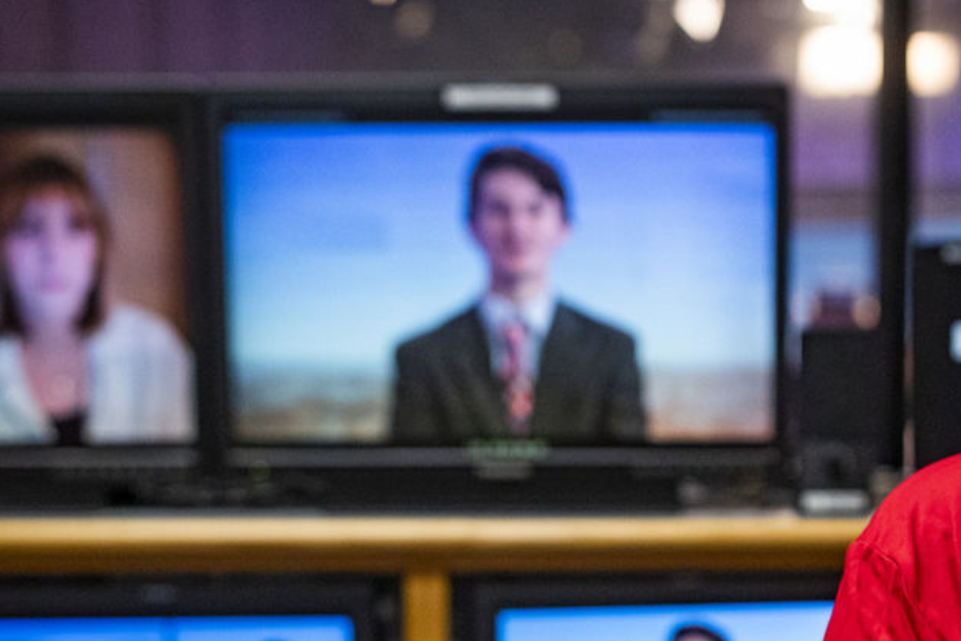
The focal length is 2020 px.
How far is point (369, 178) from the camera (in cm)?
171.3
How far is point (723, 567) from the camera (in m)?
1.693
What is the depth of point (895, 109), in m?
1.889
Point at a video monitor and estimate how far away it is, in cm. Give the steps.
Position in the image: (500, 285)
Opposite edges: (222, 291), (779, 274)
Size in the image = √((779 - 222)² + (291 - 274)²) = 557 px
Actual size ≈ 47.4 cm
Depth = focal length × actual size / size in the image = 2020 × 47.4 / 557 = 171.9 cm
